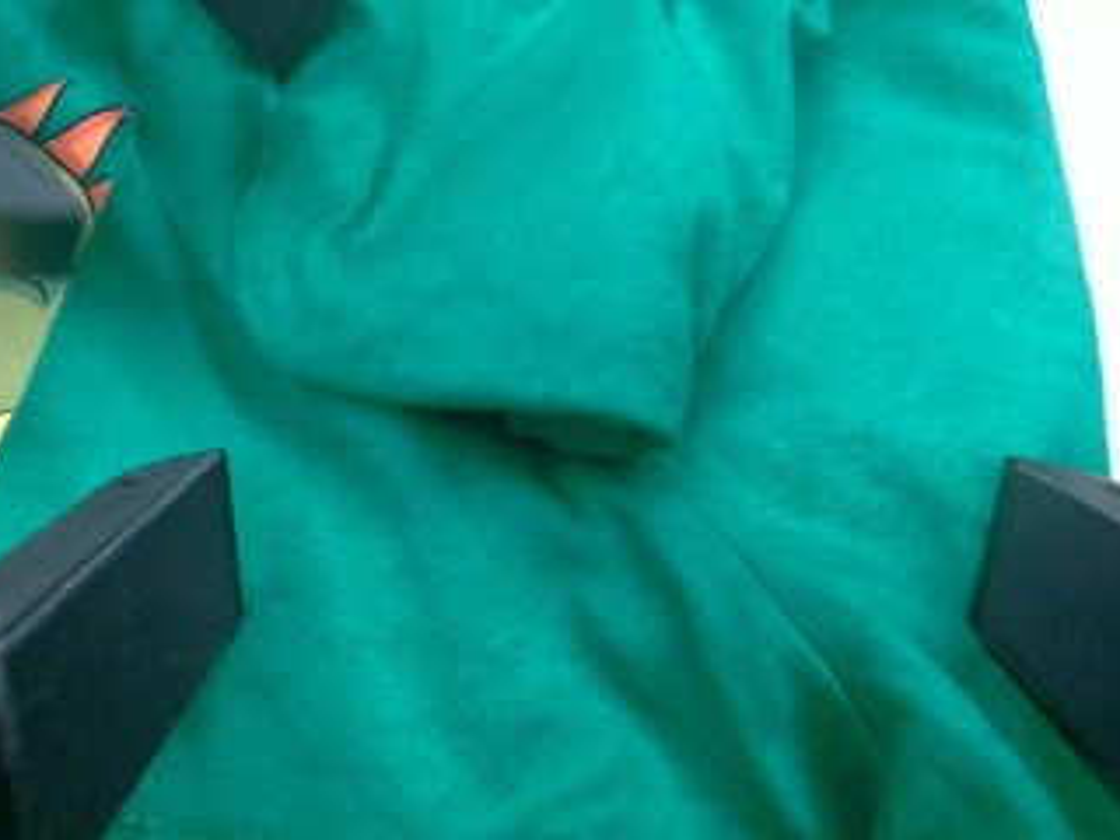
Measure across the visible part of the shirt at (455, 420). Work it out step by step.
Physical size ≈ 12.8 cm
Opposite edges: (15, 420), (1104, 420)
Size in pixels = 1104 − 15 = 1089 px
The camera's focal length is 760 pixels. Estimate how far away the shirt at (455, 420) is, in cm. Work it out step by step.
Distance = focal length × physical size / size in pixels = 760 × 12.8 / 1089 = 8.9 cm
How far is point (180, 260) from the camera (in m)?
0.099
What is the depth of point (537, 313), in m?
0.077
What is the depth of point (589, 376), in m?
0.076
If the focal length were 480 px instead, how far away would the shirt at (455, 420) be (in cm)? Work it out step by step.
Distance = focal length × physical size / size in pixels = 480 × 12.8 / 1089 = 5.6 cm
